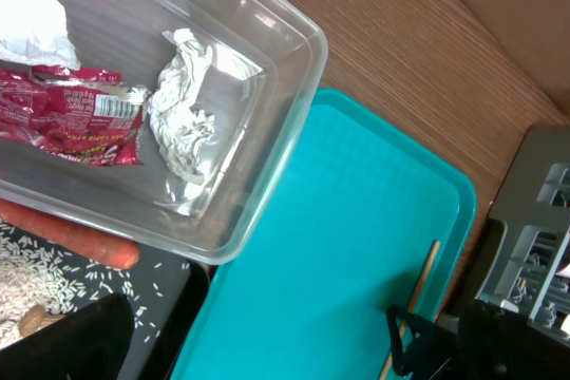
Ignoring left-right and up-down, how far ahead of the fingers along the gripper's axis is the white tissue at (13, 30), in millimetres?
188
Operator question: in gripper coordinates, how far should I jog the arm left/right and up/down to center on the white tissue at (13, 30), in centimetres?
left 19.5 / up 6.9
